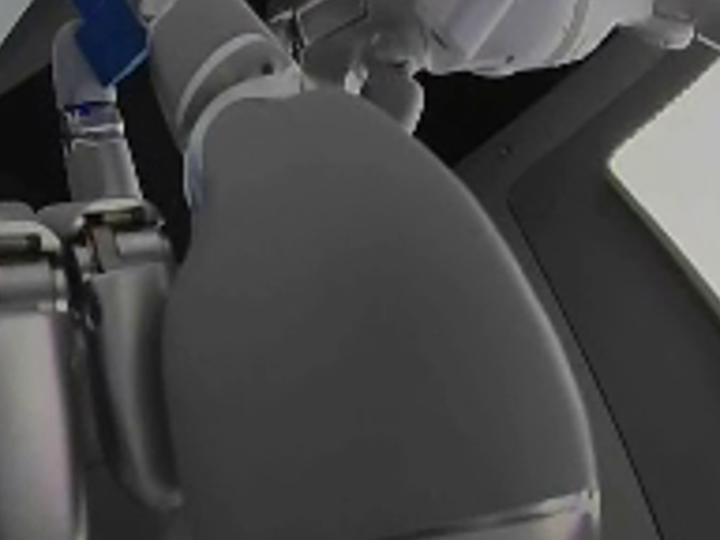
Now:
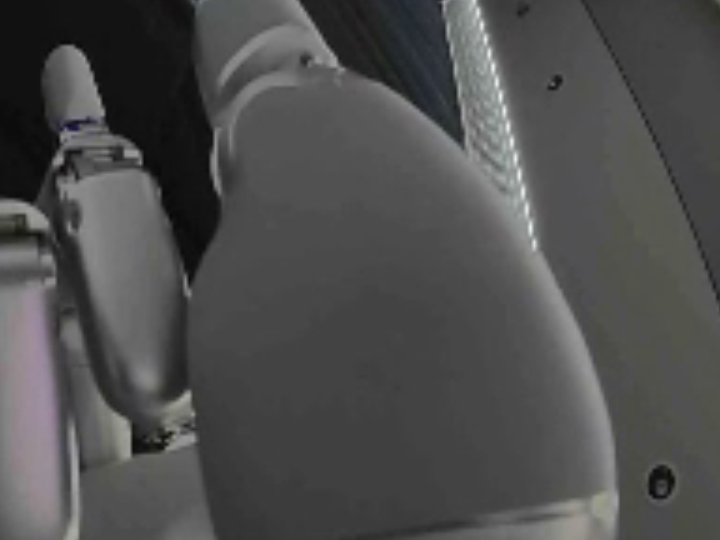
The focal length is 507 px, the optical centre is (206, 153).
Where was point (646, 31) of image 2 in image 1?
[585, 263]
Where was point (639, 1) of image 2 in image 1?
[578, 232]
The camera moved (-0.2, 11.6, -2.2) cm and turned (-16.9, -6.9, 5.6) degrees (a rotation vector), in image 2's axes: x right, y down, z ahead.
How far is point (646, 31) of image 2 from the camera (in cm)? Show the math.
Same point in image 1: (585, 263)
Lens distortion: too large to triangulate
Depth: about 173.1 cm
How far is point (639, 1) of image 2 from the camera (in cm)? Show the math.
Same point in image 1: (578, 232)
Lens distortion: too large to triangulate
Depth: about 182.2 cm
